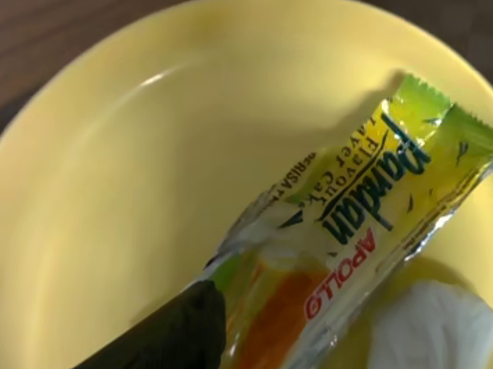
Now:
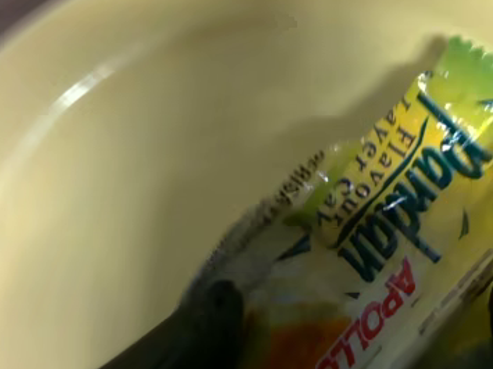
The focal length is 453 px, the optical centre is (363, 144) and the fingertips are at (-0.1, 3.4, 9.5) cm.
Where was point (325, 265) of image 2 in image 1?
[313, 232]
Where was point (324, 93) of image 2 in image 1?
[317, 106]
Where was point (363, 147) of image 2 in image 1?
[342, 150]
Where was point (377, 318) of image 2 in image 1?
[348, 268]
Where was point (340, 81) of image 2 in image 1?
[329, 98]
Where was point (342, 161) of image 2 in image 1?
[327, 160]
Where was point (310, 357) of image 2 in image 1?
[302, 294]
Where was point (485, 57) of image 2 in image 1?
[429, 89]
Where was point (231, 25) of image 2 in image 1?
[247, 53]
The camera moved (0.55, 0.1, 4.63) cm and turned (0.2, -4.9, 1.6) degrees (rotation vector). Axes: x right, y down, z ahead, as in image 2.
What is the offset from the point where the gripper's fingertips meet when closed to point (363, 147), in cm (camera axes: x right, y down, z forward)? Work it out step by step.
Same point in image 1: (342, 150)
Lens distortion: small
With the camera's turn undone = (342, 150) rotated by (-0.2, 4.9, -1.6) degrees = (381, 152)
Disparity in x = 381 - 363 = 18 px
Pixels from centre = 381 - 363 = 18 px
Depth = (focal length * move right - pixels from centre * move ahead) / disparity = (453 * 0.55 - 18 * 4.63) / 18 = (249.15 - 83.34) / 18 = 165.81 / 18 = 9.2 cm
Right of the camera = (x - centre x) * depth / focal length = (363 - 363) * 9.2 / 453 = 0.0 cm
Down from the camera = (y - centre y) * depth / focal length = (147 - 144) * 9.2 / 453 = 0.1 cm
Offset = (right, down, depth) - fingertips = (0.0, 0.1, 9.2) - (-0.1, 3.4, 9.5) = (0.1, -3.3, -0.3) cm
Between the fingers? no
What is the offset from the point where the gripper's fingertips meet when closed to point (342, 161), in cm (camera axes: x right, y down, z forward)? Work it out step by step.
Same point in image 1: (327, 160)
Lens distortion: small
With the camera's turn undone = (327, 160) rotated by (-0.2, 4.9, -1.6) degrees = (366, 162)
Disparity in x = 366 - 342 = 24 px
Pixels from centre = 366 - 363 = 3 px
Depth = (focal length * move right - pixels from centre * move ahead) / disparity = (453 * 0.55 - 3 * 4.63) / 24 = (249.15 - 13.89) / 24 = 235.26 / 24 = 9.8 cm
Right of the camera = (x - centre x) * depth / focal length = (342 - 363) * 9.8 / 453 = -0.5 cm
Down from the camera = (y - centre y) * depth / focal length = (161 - 144) * 9.8 / 453 = 0.4 cm
Offset = (right, down, depth) - fingertips = (-0.5, 0.4, 9.8) - (-0.1, 3.4, 9.5) = (-0.4, -3.0, 0.3) cm
Between the fingers? no
